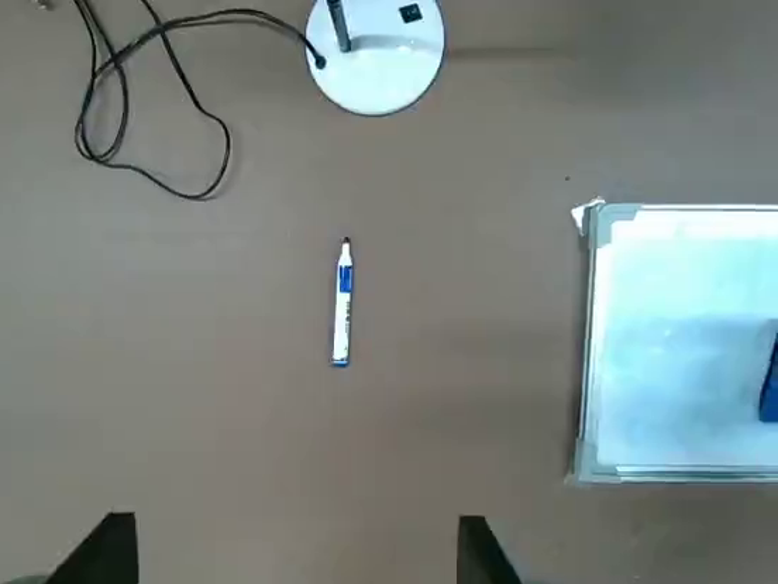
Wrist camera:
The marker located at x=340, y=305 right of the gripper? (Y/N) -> Y
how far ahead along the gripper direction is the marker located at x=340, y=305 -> I'd say 43.4 cm.
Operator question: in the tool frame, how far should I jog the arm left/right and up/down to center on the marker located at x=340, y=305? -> It's 1.3 cm to the right and 4.0 cm up.
